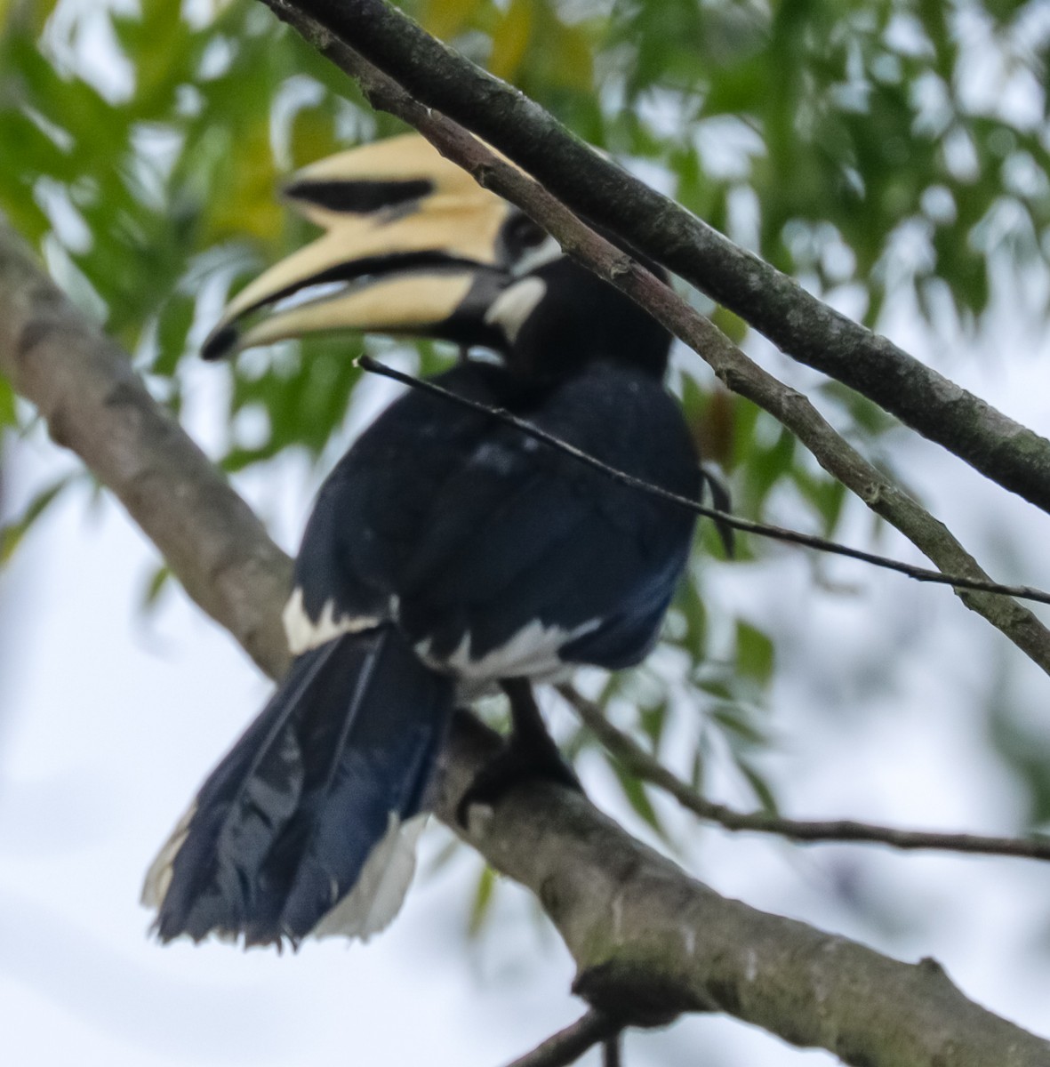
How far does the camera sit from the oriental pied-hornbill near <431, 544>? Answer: 1.472 m
